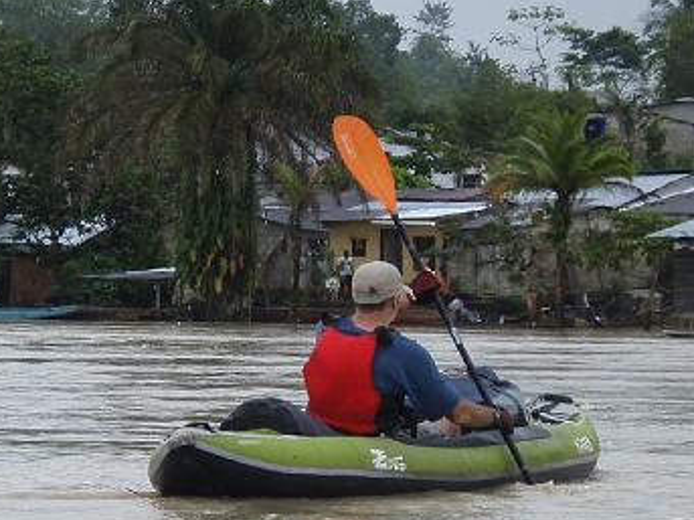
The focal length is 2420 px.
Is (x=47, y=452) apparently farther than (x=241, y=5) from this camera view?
No

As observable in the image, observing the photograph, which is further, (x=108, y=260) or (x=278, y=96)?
(x=108, y=260)

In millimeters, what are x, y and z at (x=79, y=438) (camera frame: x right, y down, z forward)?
(-1869, 1245, 16851)

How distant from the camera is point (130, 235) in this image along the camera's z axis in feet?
211

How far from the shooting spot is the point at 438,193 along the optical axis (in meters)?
67.3

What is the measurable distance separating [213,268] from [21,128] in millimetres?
9359

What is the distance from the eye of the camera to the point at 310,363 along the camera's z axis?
12302 mm

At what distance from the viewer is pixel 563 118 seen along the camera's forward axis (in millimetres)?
54182

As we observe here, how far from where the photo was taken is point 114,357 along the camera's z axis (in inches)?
1342

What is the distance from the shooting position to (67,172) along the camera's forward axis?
202ft

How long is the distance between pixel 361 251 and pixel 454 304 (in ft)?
44.2

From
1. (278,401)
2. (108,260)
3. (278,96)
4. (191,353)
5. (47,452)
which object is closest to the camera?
(278,401)

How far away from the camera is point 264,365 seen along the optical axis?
1229 inches

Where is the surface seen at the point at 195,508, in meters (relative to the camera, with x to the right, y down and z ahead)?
(-0.72, 1.18, 11.44)

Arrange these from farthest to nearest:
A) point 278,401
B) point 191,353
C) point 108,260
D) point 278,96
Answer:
point 108,260, point 278,96, point 191,353, point 278,401

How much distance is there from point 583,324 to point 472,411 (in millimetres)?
43386

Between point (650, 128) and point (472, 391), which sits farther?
point (650, 128)

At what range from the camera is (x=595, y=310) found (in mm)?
56476

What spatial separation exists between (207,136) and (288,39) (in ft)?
9.23

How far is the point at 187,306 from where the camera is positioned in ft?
188

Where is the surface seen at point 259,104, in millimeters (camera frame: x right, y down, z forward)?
(-1928, -3444, 53729)

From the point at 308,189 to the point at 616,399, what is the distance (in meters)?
37.5

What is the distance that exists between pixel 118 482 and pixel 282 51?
4092 cm
